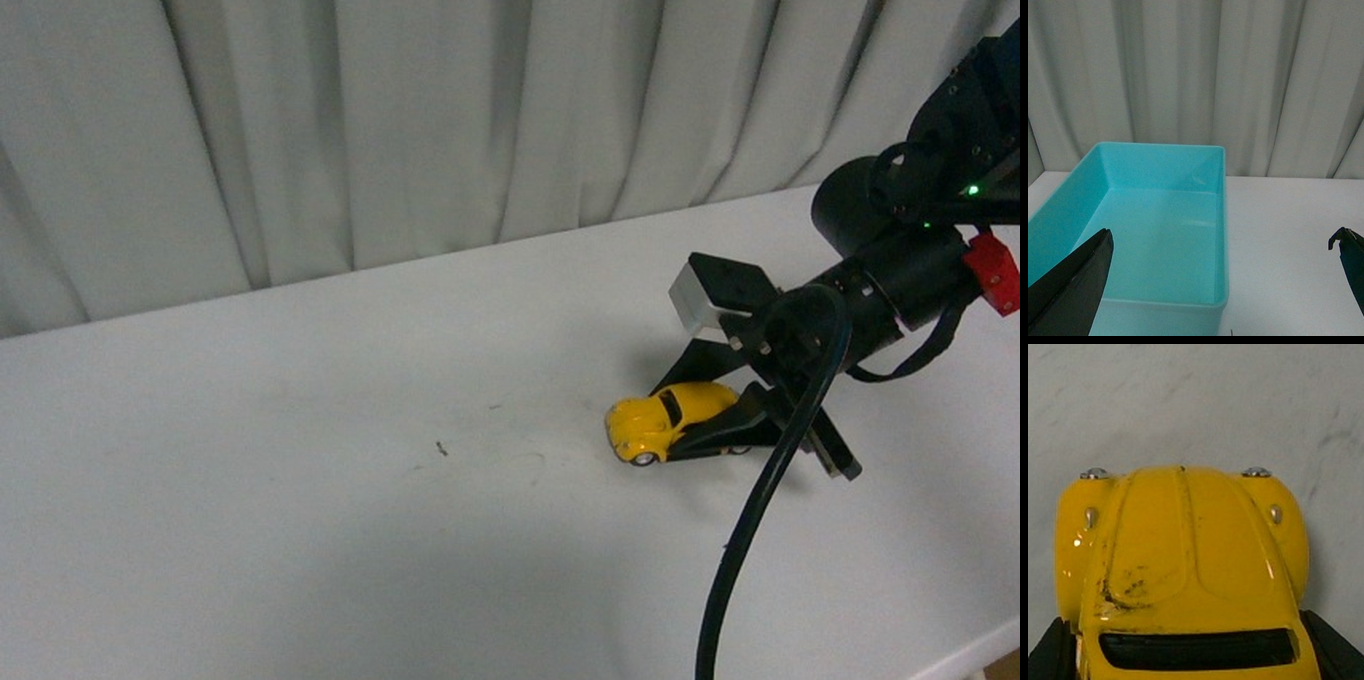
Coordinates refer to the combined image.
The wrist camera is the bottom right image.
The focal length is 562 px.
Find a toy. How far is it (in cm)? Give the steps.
Position in the image: (1187, 644)
Edge pixels: (1078, 661), (1312, 649)
Apparent size = √((1312 − 1078)² + (661 − 649)²) = 234 px
Real size ≈ 3.5 cm
Depth = focal length × real size / apparent size = 562 × 3.5 / 234 = 8.4 cm
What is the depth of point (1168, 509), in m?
0.095
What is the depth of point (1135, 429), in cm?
13.0
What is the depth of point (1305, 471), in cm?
13.1
